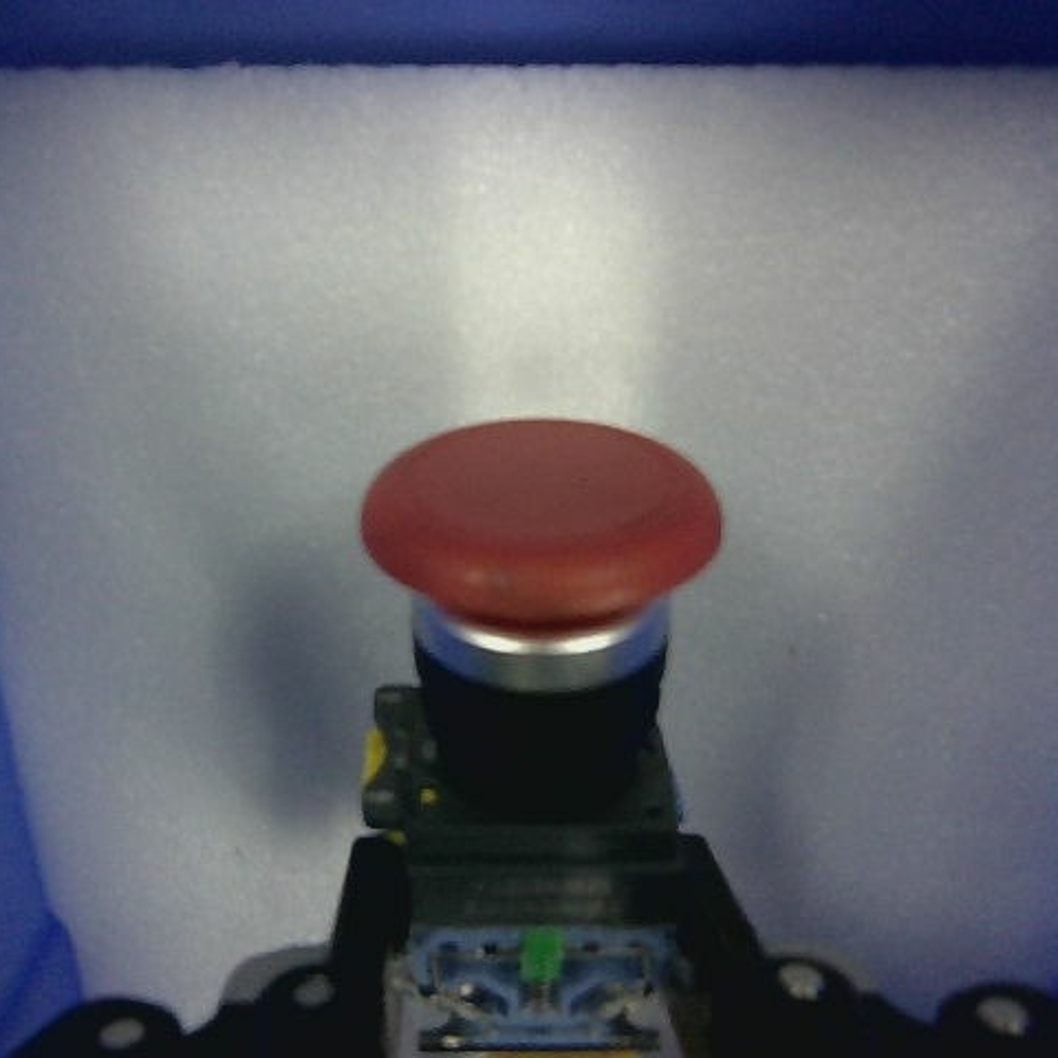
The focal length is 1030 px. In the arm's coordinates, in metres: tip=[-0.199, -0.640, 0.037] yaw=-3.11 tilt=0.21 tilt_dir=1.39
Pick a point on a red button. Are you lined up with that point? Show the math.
Red button: at (538, 516)
Spot straight below the gripper: (527, 898)
Gap right in the image ≈ 0.001 m
Gap up in the image ≈ 0.067 m
Image right, in the arm's axes = (cos(yaw), sin(yaw)) = (cos(-3.11), sin(-3.11)) = (-1.000, -0.032)
Image up, in the arm's axes = (-sin(yaw), cos(yaw)) = (0.032, -1.000)
Move = gap right · image right + gap up · image up = 0.001 · (-1.000, -0.032) + 0.067 · (0.032, -1.000) = (0.001, -0.067) m
New position = tip + move = (-0.199, -0.640) + (0.001, -0.067) = (-0.198, -0.707) m
Length of the move = √(0.001² + (-0.067)²) = 0.067 m
Lined up (within 0.02 m)? 0.067 ≥ 0.02, so no
